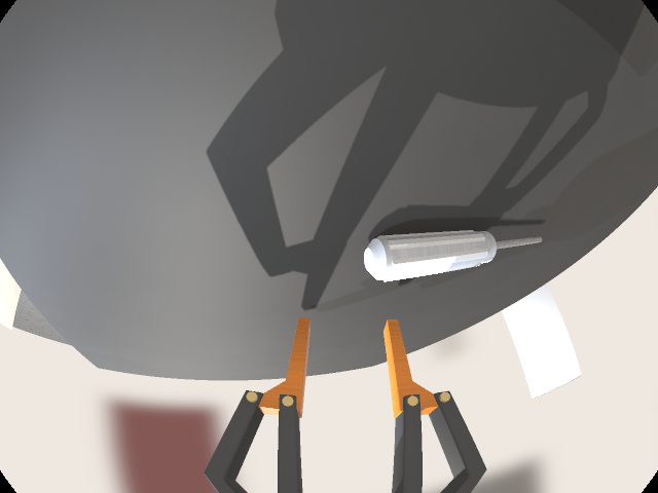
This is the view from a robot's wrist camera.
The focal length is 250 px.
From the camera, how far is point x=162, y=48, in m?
0.025 m
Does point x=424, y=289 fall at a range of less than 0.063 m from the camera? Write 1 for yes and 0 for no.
0
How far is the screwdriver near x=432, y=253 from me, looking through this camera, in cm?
8.0 cm
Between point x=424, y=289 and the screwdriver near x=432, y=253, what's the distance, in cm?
7.5 cm
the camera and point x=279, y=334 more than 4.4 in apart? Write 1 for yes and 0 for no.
1
